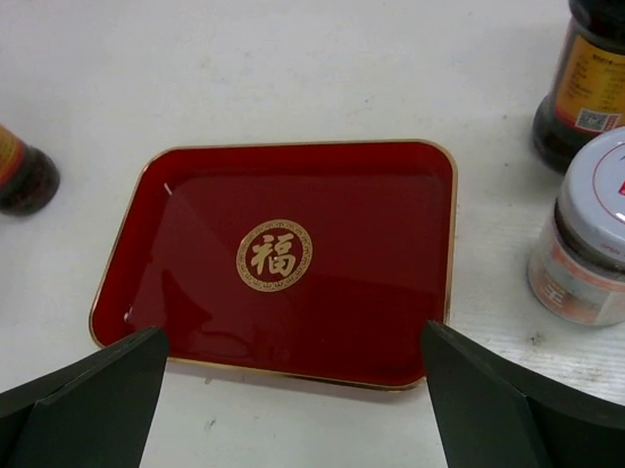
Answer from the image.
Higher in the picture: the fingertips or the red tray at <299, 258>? the red tray at <299, 258>
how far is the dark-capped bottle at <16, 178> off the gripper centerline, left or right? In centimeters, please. left 23.4 cm
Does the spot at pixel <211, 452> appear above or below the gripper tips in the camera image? below
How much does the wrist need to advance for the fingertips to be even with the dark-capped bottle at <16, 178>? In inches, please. 8.6 in
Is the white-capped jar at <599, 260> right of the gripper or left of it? right
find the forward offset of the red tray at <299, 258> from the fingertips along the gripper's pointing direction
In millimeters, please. 126 mm
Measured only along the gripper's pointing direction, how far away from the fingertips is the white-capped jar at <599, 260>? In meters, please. 0.041 m
